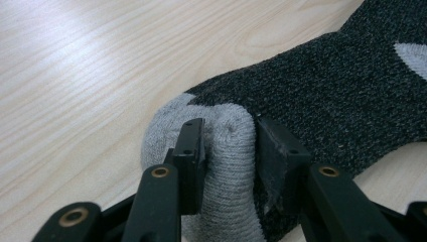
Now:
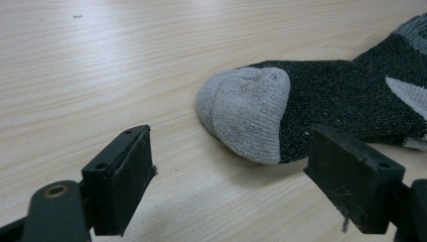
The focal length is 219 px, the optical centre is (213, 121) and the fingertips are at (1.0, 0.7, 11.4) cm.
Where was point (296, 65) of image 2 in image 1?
[263, 73]
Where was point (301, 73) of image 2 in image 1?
[272, 85]
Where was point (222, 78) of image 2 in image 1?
[165, 124]
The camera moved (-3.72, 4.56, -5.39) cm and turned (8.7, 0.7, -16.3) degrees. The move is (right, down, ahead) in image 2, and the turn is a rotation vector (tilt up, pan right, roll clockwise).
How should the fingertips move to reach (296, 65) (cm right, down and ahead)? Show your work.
Same point in image 1: (263, 73)
Lens distortion: small
Corrected for the turn = (263, 73) rotated by (-8.7, -0.7, 16.3) degrees = (266, 122)
Disparity in y = 122 - 65 = 57 px
Pixels from centre = 122 - 121 = 1 px
Depth = (focal length * move down - pixels from centre * move ahead) / disparity = (219 * 4.56 - 1 * (-5.39)) / 57 = (998.64 - (-5.39)) / 57 = 1004.03 / 57 = 17.6 cm
Right of the camera = (x - centre x) * depth / focal length = (296 - 213) * 17.6 / 219 = 6.7 cm
Down from the camera = (y - centre y) * depth / focal length = (65 - 121) * 17.6 / 219 = -4.5 cm
From the fingertips = (right, down, depth) - fingertips = (6.7, -4.5, 17.6) - (1.0, 0.7, 11.4) = (5.7, -5.2, 6.2) cm
If I closed now, would that point be between the fingertips? no
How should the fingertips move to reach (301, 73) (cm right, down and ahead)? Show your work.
Same point in image 1: (272, 85)
Lens distortion: small
Corrected for the turn = (272, 85) rotated by (-8.7, -0.7, 16.3) degrees = (272, 136)
Disparity in y = 136 - 73 = 63 px
Pixels from centre = 136 - 121 = 15 px
Depth = (focal length * move down - pixels from centre * move ahead) / disparity = (219 * 4.56 - 15 * (-5.39)) / 63 = (998.64 - (-80.85)) / 63 = 1079.49 / 63 = 17.1 cm
Right of the camera = (x - centre x) * depth / focal length = (301 - 213) * 17.1 / 219 = 6.9 cm
Down from the camera = (y - centre y) * depth / focal length = (73 - 121) * 17.1 / 219 = -3.7 cm
From the fingertips = (right, down, depth) - fingertips = (6.9, -3.7, 17.1) - (1.0, 0.7, 11.4) = (5.9, -4.4, 5.7) cm
If I closed now, would that point be between the fingertips? no
